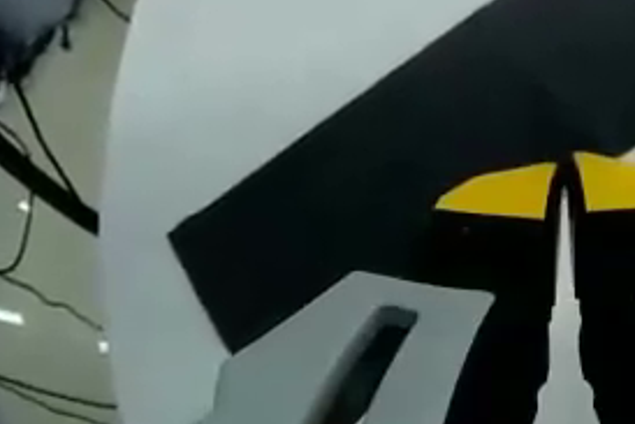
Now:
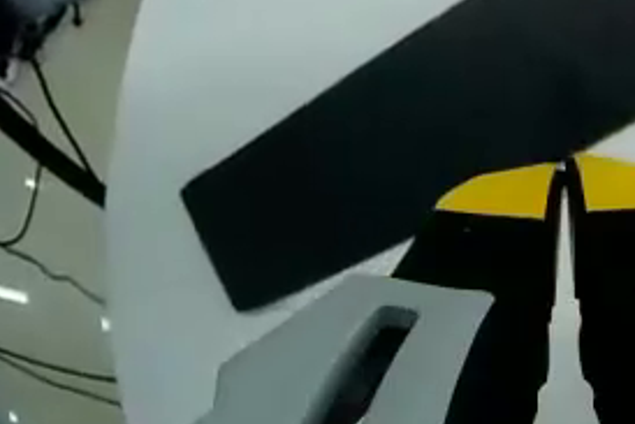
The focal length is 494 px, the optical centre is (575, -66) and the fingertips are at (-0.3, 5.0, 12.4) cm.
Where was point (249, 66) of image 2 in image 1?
[238, 93]
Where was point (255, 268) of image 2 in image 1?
[249, 304]
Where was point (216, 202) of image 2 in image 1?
[207, 244]
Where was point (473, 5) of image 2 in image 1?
[458, 38]
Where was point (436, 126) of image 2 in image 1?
[424, 161]
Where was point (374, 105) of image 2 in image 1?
[362, 142]
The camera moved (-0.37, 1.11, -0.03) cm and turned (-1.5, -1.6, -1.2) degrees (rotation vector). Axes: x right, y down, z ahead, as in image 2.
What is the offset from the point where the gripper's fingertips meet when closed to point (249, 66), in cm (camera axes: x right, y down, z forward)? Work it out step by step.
Same point in image 1: (238, 93)
Lens distortion: too large to triangulate
Estimated depth ≈ 25.5 cm
Right of the camera ≈ -20.7 cm
Down from the camera ≈ 8.4 cm
From the fingertips = (right, down, depth) - fingertips = (-20.7, 8.4, 25.5) - (-0.3, 5.0, 12.4) = (-20.4, 3.4, 13.1) cm
Would closing now pinch that exact spot? no
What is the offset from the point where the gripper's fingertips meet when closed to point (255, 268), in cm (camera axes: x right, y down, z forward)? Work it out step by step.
Same point in image 1: (249, 304)
Lens distortion: too large to triangulate
Estimated depth ≈ 16.1 cm
Right of the camera ≈ -15.7 cm
Down from the camera ≈ 16.4 cm
From the fingertips = (right, down, depth) - fingertips = (-15.7, 16.4, 16.1) - (-0.3, 5.0, 12.4) = (-15.4, 11.4, 3.7) cm
Would closing now pinch that exact spot? no
